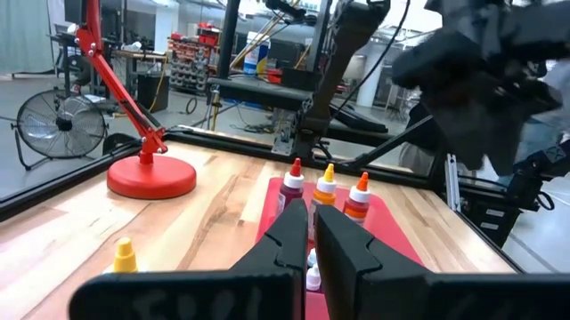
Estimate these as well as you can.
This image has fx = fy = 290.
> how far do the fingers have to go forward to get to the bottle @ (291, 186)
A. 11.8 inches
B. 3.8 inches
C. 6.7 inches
A
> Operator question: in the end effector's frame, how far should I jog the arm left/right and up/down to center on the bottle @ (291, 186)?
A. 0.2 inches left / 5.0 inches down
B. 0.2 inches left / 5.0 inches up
A
